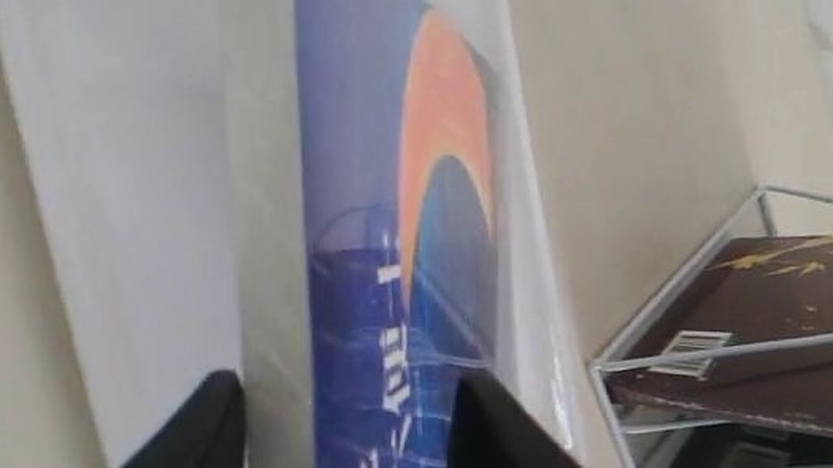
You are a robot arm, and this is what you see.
Locate the rack @ 743,349 first; is the white tray @ 110,157 on its left or right side in the image?
Left.
which way does the white tray @ 110,157 move in the image to get to the rack @ 743,349, up or down?
Down.
When the white tray @ 110,157 is the comparison point, does the rack @ 743,349 sit closer to the camera or farther from it?
Farther.
